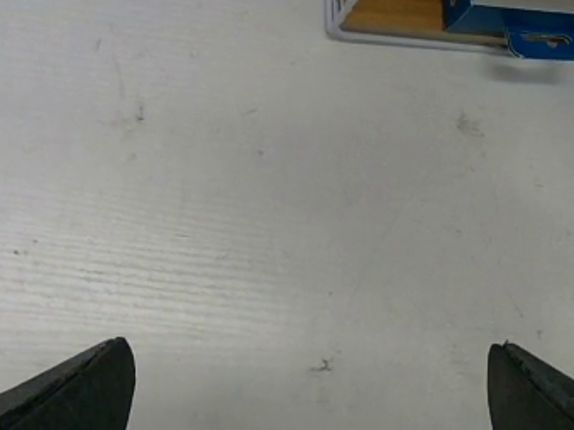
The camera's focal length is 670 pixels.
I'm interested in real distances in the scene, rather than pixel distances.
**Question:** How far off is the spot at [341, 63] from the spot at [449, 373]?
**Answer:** 192 millimeters

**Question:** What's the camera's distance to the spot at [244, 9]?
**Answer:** 391 millimeters

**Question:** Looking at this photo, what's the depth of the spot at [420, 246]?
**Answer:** 388 millimeters

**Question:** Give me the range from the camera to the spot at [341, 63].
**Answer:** 398 millimeters

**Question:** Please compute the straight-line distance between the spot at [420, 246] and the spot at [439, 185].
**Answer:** 39 millimeters

